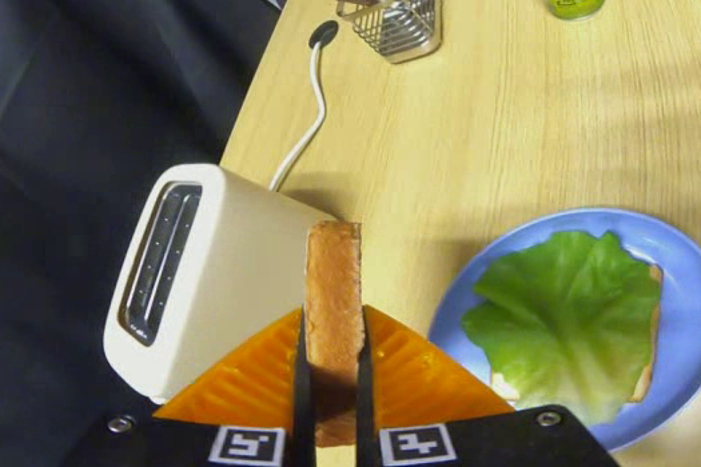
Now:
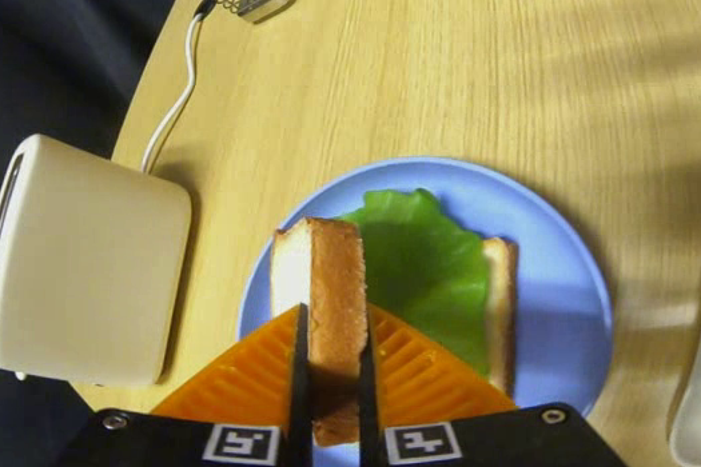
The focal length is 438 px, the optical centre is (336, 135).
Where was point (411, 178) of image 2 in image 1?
[592, 221]
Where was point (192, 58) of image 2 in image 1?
[319, 86]
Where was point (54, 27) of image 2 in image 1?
[137, 34]
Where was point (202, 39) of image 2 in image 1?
[325, 68]
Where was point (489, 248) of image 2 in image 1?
[652, 273]
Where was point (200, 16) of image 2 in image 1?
[320, 44]
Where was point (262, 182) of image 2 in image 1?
[427, 217]
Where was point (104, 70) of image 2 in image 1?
[185, 81]
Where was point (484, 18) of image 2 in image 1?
[631, 92]
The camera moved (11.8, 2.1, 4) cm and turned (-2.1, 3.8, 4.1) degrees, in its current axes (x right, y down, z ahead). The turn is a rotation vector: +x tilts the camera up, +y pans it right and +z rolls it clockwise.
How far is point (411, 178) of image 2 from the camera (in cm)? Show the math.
In image 1: (592, 221)
Lens distortion: too large to triangulate
Depth by eye: about 22.3 cm
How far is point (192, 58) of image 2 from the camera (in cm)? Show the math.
In image 1: (319, 86)
Lens distortion: too large to triangulate
Depth by eye: about 53.6 cm
